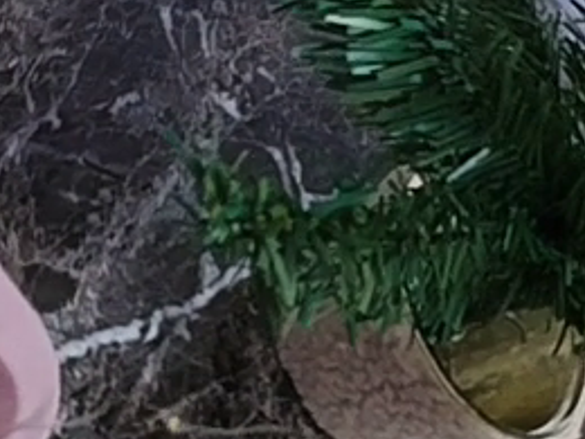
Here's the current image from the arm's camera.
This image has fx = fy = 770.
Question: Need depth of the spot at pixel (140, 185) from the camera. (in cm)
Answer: The camera is 26.2 cm from the spot at pixel (140, 185).

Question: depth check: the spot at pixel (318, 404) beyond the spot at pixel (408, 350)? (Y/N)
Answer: Y

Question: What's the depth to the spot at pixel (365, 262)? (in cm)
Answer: The spot at pixel (365, 262) sits about 15.3 cm away.

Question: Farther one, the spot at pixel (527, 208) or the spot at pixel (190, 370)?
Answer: It would be the spot at pixel (190, 370).

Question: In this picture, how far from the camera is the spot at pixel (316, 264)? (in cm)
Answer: Depth: 14.3 cm.

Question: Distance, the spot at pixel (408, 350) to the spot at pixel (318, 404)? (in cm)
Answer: 5.4 cm or so.

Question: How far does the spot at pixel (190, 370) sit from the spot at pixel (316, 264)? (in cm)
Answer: Around 11.3 cm, point to point.

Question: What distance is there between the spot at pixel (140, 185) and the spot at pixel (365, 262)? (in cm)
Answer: I get 12.9 cm.

